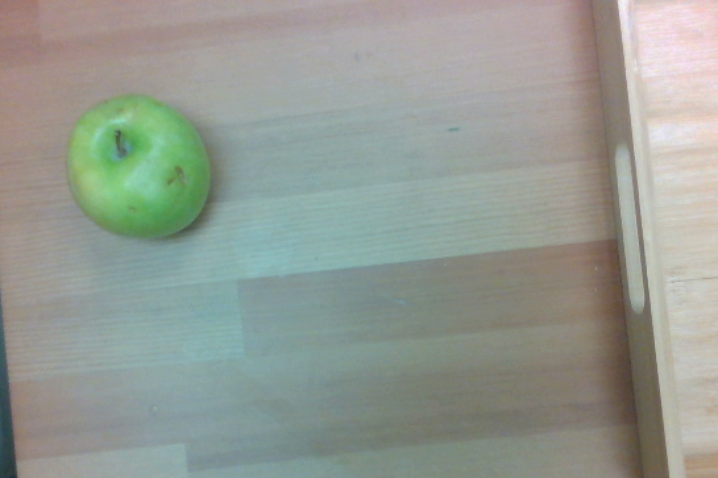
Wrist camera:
(1) Am I right that the yellow-green apple at (138, 167) is wider than 10 cm?
Solution: No.
(2) Taking depth into account, what's the distance between the yellow-green apple at (138, 167) and the light-wood tray at (633, 262)? No need to be exact.
Solution: 26 cm.
(3) What's the range from the camera to the light-wood tray at (633, 262)? No need to be exact.
Solution: 42 cm.
